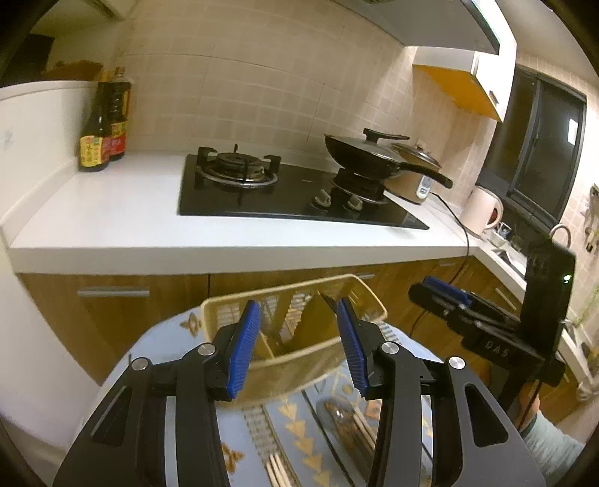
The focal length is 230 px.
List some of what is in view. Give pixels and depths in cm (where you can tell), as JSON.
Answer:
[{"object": "white countertop", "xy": [112, 221], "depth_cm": 27.8}, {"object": "pale blue patterned cloth", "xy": [262, 423], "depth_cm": 22.7}, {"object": "black glass gas hob", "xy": [283, 195]}, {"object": "lidded black wok", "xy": [370, 157], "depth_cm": 60.7}]

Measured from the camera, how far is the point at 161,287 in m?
0.317

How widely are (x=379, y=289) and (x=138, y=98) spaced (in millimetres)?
996

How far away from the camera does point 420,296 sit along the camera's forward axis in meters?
0.175

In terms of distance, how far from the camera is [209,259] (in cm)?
31.7

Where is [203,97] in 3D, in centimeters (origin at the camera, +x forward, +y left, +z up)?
(61.8, 32.9, 51.7)

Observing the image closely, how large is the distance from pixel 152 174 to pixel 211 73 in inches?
16.97

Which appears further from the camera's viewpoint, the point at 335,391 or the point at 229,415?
the point at 335,391

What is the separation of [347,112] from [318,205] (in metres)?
0.611

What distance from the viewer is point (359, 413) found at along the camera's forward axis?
10.33 inches

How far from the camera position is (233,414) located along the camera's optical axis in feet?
0.743

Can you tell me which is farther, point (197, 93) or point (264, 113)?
point (264, 113)

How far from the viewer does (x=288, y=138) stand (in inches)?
33.21

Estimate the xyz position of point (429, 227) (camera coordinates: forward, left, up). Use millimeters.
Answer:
(726, -464, 75)

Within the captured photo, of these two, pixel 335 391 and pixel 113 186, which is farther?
pixel 113 186

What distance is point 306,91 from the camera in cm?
74.5

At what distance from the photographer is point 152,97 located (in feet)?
1.743

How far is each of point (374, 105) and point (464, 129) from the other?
731mm
